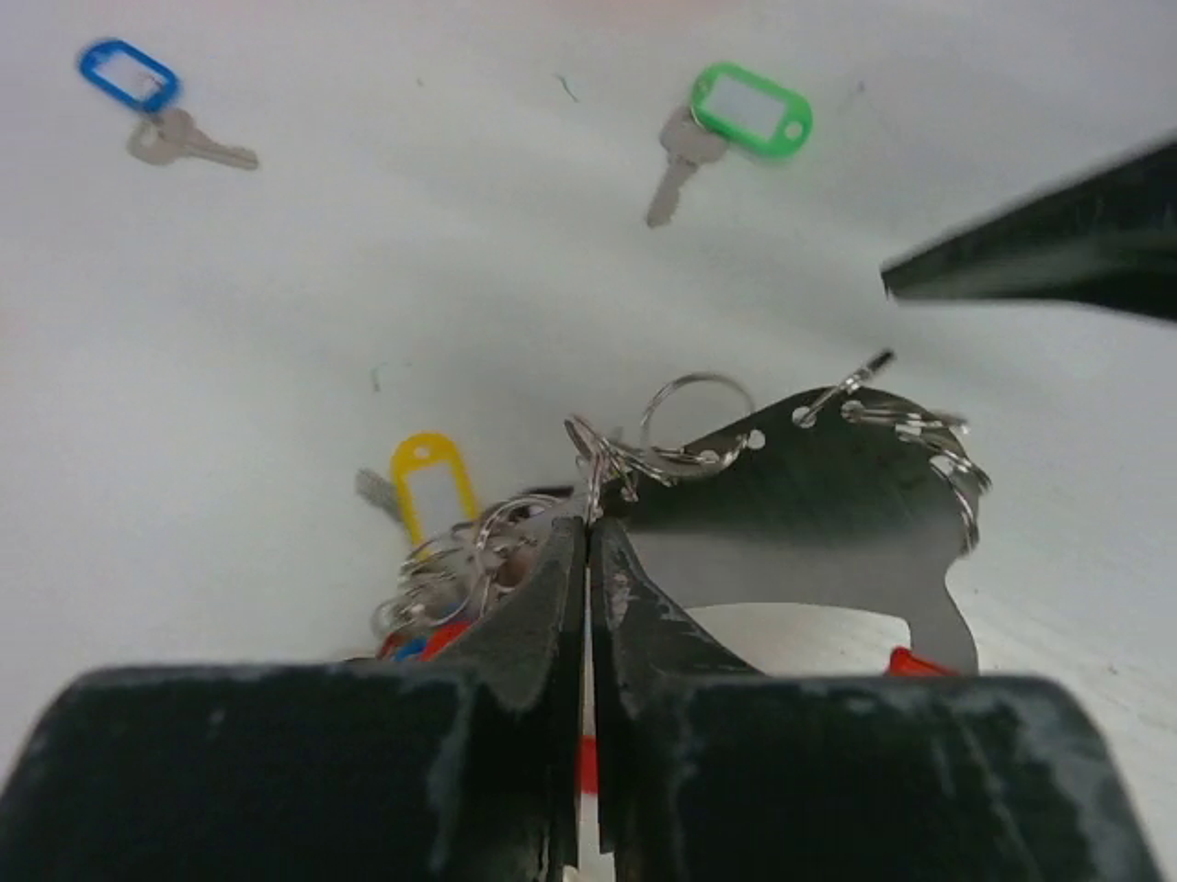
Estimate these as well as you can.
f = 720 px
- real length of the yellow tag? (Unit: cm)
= 3.2
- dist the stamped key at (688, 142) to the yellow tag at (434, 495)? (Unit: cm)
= 15.7
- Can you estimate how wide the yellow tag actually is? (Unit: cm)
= 2.2
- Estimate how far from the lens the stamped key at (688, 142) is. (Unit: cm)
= 26.4
